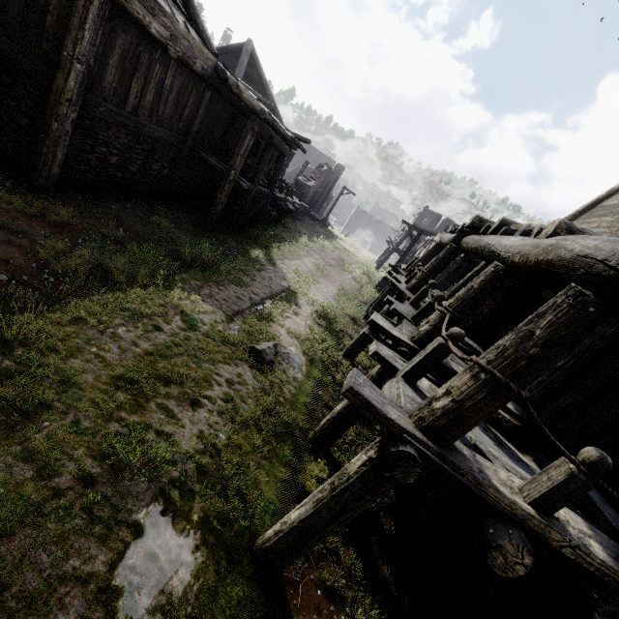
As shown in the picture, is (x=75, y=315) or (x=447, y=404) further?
(x=75, y=315)

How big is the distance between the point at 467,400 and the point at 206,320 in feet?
19.3

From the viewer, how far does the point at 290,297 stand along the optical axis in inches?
426

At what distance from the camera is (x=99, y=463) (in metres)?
3.56

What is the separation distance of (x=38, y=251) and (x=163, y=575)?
5.88m

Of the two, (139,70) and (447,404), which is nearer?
(447,404)

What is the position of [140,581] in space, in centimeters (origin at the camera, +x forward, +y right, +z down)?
(291, -158, 256)

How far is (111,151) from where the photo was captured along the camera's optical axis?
30.3 ft

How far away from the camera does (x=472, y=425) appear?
2.70 meters

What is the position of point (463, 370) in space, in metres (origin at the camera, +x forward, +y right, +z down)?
(2.85, 1.42, 0.57)

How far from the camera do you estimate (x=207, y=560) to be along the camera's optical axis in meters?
3.39

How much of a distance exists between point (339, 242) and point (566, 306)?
28514 millimetres

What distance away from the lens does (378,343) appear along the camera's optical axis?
15.3 ft

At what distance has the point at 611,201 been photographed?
27.0 ft

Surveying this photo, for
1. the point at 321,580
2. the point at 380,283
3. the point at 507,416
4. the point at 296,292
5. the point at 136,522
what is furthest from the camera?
the point at 380,283

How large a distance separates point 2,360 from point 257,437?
358cm

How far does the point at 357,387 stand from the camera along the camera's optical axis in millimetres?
2824

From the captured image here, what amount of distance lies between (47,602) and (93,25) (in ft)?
33.0

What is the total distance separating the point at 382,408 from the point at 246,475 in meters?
2.79

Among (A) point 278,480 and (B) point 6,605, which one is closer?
(B) point 6,605

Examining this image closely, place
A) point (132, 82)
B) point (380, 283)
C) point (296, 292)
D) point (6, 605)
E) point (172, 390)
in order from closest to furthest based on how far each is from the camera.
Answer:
point (6, 605) < point (172, 390) < point (132, 82) < point (296, 292) < point (380, 283)

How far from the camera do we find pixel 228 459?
14.8 feet

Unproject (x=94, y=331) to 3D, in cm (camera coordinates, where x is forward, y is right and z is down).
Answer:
(508, -353, 36)
